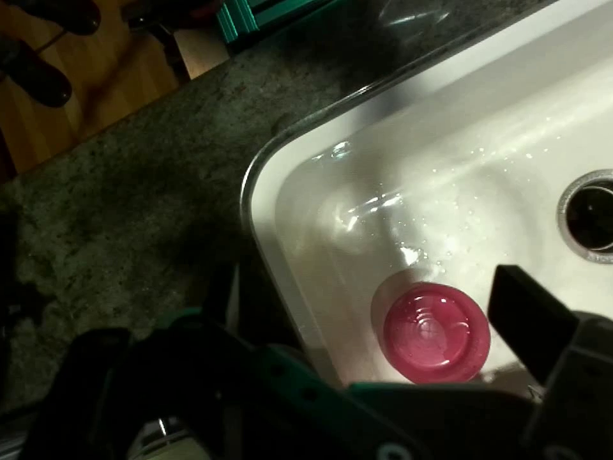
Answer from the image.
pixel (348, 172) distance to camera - 0.614 m.
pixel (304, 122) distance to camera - 0.416 m.
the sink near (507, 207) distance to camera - 0.600 m.
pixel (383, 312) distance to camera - 0.599 m.
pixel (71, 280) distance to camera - 0.437 m.
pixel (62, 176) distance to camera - 0.444 m.
